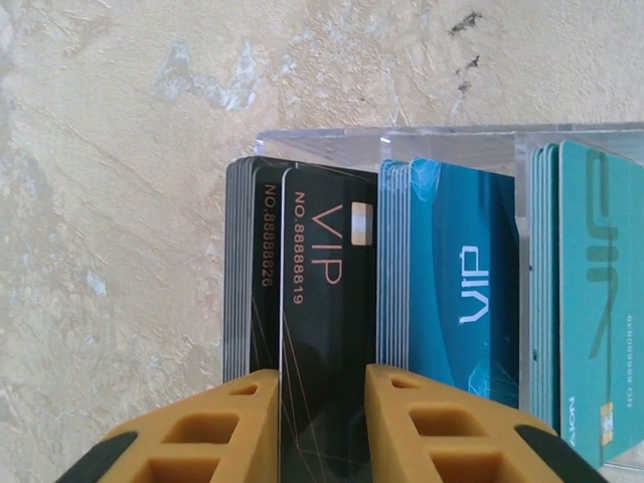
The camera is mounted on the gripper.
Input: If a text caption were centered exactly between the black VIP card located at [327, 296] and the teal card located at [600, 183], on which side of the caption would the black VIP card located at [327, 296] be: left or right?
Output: left
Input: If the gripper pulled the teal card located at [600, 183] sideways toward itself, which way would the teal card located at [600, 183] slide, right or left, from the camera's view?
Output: left
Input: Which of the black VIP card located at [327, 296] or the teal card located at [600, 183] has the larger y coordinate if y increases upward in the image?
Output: the teal card
